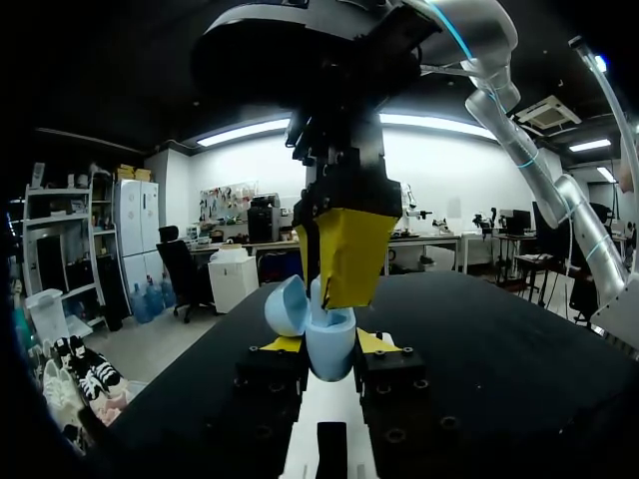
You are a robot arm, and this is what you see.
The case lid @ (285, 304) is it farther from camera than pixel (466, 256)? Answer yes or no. No
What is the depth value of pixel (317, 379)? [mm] 211
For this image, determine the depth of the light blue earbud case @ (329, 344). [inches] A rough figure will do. 3
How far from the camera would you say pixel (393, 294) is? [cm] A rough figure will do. 51
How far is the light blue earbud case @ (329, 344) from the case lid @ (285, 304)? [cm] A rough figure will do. 3
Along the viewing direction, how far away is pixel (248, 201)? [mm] 3097
